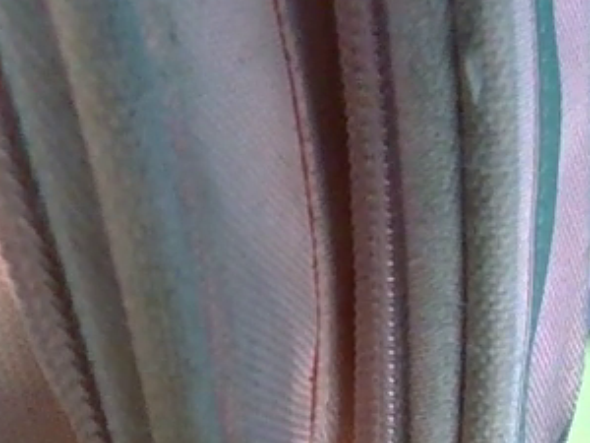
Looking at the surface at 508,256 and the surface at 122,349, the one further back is the surface at 508,256.
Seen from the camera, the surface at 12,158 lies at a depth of 58 mm.
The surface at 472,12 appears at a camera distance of 75 mm.
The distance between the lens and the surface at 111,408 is 64 mm.
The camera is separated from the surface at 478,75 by 77 mm.
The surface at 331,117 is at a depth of 84 mm.
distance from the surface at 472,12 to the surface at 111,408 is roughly 48 mm
